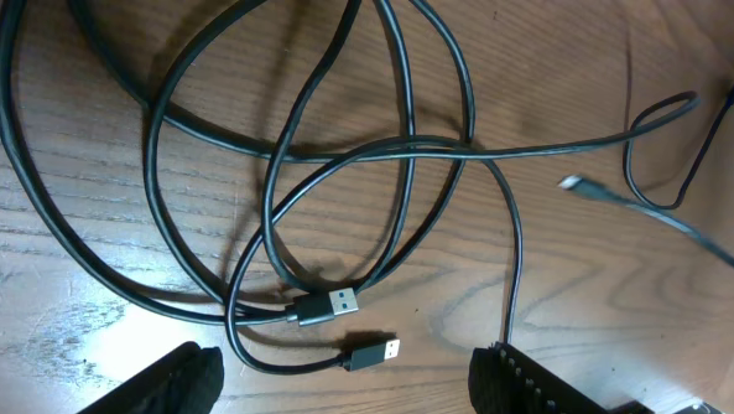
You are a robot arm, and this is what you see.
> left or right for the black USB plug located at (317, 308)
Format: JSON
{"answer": "left"}
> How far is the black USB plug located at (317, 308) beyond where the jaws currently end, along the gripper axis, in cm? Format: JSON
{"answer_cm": 9}
